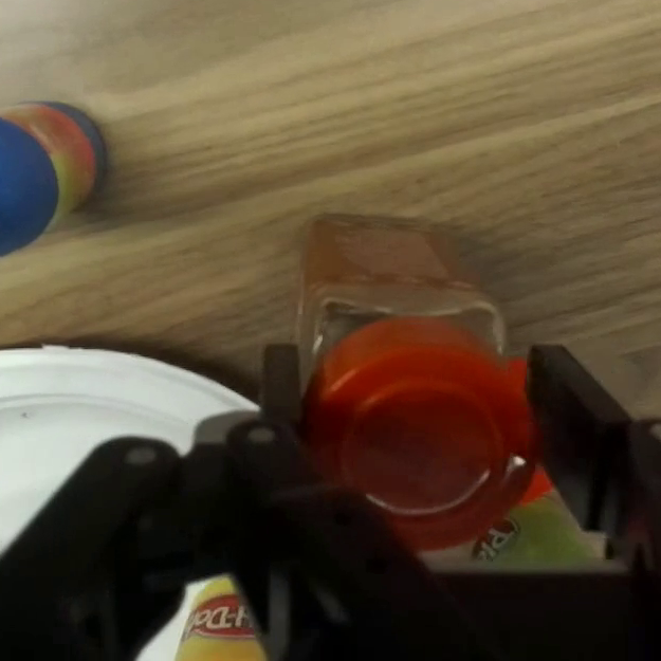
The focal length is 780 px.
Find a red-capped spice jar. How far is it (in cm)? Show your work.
Pixel: (416, 424)
Opposite edges: (307, 384), (522, 379)
Span in pixels = √((522 − 307)² + (384 − 379)²) = 215 px
Physical span ≈ 4.1 cm
Distance from the camera = focal length × physical span ÷ span in pixels = 780 × 4.1 ÷ 215 = 14.9 cm
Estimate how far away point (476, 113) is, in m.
0.228
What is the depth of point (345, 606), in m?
0.082
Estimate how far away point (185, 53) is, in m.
0.225
